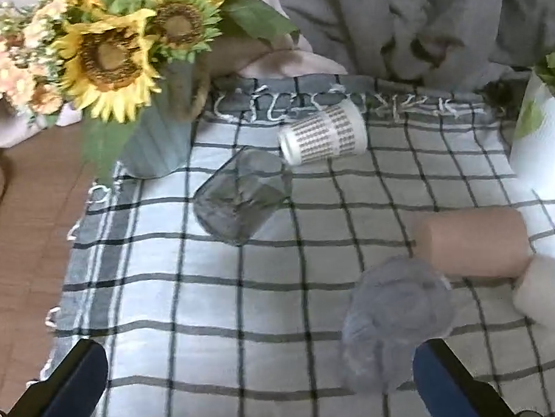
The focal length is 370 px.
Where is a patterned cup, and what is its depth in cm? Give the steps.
Pixel: (322, 134)
Endpoints: (317, 113), (327, 159)
Size in the image = √((327 − 317)² + (159 − 113)²) = 47 px
Real size ≈ 5.8 cm
Distance = focal length × real size / size in the image = 370 × 5.8 / 47 = 45.7 cm
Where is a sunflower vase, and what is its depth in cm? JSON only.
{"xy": [155, 127], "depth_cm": 39.0}
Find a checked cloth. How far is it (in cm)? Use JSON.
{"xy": [240, 407], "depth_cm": 28.6}
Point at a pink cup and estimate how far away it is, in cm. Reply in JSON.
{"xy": [471, 242], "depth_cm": 31.4}
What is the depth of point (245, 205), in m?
0.415
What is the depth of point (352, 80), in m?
0.525
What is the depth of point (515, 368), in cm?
28.5
